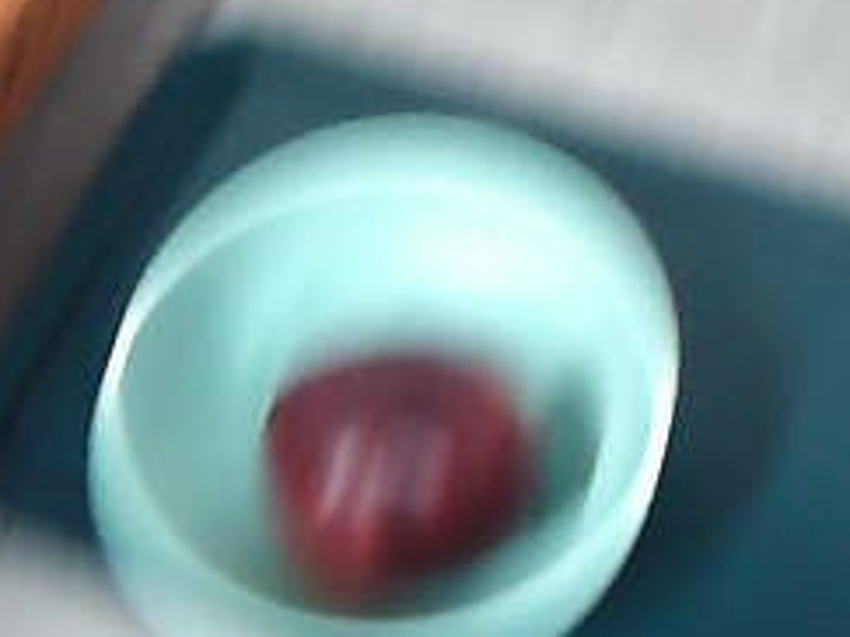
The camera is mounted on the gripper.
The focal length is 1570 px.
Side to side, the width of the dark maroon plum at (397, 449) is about 2.1 inches.
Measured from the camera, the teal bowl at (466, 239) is 14.2 inches away.
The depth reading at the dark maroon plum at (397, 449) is 12.4 inches.
